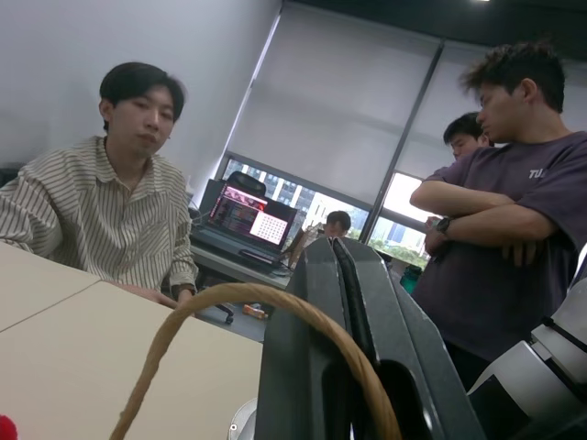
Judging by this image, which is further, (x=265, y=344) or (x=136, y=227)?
(x=136, y=227)

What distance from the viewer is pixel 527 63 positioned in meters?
0.950

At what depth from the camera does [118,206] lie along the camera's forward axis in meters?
0.959

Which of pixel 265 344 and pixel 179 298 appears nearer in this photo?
pixel 265 344

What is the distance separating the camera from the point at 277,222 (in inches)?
59.61

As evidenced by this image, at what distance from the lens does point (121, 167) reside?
0.941 metres

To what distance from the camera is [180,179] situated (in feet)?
3.657

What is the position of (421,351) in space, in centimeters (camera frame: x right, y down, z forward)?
(2.2, 2.2, 6.2)

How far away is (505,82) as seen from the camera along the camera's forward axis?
980mm

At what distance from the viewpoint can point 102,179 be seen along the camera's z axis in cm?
92.3

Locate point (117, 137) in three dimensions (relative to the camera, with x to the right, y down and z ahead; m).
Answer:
(-0.425, -0.215, 0.889)

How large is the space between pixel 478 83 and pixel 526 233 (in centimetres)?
47.5

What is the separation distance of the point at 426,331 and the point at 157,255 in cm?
105.8

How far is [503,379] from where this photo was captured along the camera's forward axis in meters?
0.280

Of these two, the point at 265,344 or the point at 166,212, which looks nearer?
the point at 265,344

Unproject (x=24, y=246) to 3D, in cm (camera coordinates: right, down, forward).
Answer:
(-57.6, 4.8, 78.1)

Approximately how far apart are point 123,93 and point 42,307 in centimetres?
56.9

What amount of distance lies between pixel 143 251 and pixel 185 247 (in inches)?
6.49

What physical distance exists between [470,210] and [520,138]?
259mm

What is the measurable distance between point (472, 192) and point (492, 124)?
230mm

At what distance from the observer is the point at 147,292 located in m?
0.843
